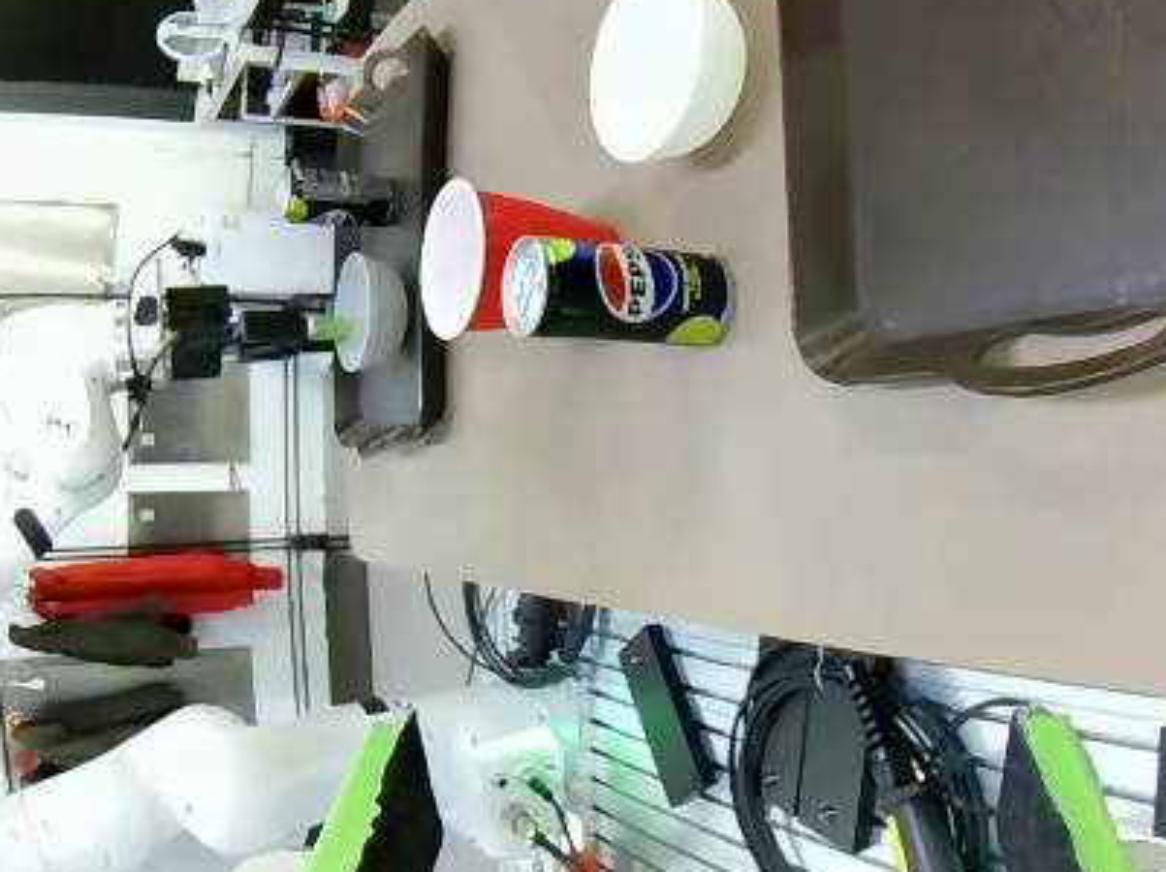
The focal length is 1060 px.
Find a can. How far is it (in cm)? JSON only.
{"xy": [562, 286], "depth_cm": 50.6}
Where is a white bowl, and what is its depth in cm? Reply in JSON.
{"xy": [673, 45], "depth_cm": 52.9}
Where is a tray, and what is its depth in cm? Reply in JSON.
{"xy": [1091, 97], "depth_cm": 37.1}
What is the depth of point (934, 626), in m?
0.455
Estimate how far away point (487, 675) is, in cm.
115.1
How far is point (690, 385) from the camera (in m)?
0.602
